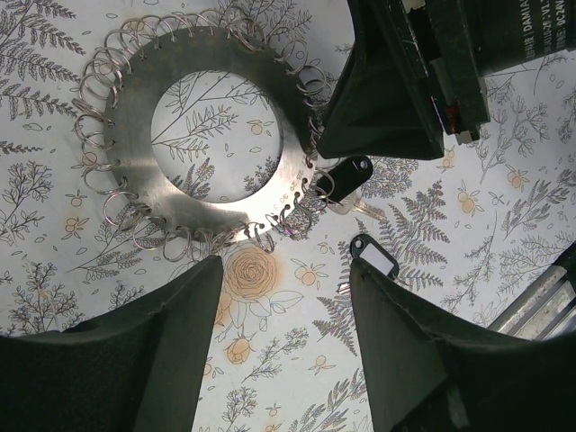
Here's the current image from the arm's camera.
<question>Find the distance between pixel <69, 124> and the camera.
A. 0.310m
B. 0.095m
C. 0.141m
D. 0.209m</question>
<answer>D.</answer>
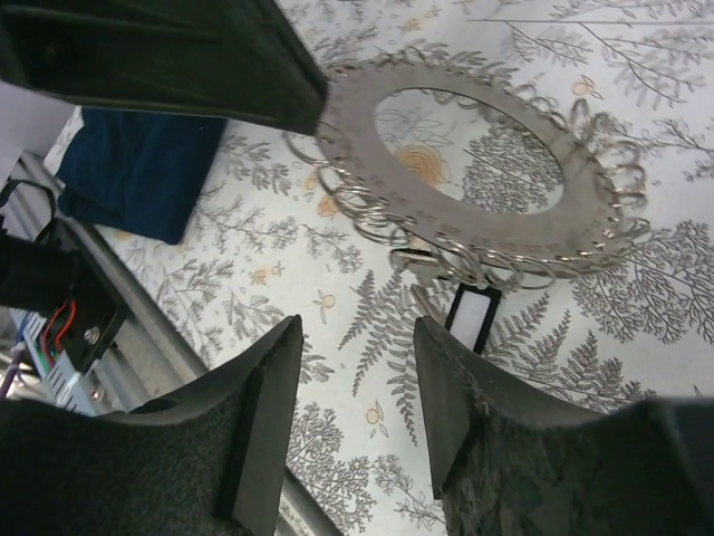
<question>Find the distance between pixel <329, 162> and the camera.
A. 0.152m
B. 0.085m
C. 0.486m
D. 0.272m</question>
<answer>A.</answer>
